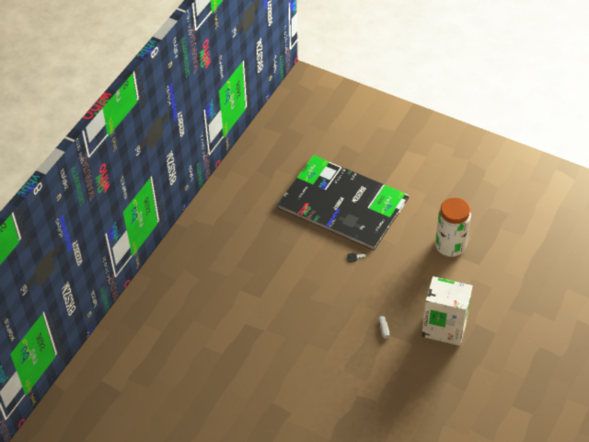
- Where along the depth axis is the spot at [340, 234], counting from the camera? No need to be exact. Spell it out.
- Two hundred seventy-one centimetres
- Estimate how far the jar located at [453, 226] lies from the box located at [446, 310] in the physical scene. No need to be exact. Spell it out.
- Twenty-one centimetres
- Find the depth of the book located at [343, 202]. No need to be exact. Spell it out.
- Two hundred seventy-five centimetres
- What is the distance between the camera and the jar located at [453, 226]? No need to be exact. Spell it out.
- Two hundred fifty-eight centimetres
- Quick check: how far is the book located at [343, 202] from the spot at [430, 329]? No need to be exact. Spell it out.
- Thirty-eight centimetres
- Between the spot at [496, 84] and the box located at [446, 310], which is at greater depth?
- The spot at [496, 84]
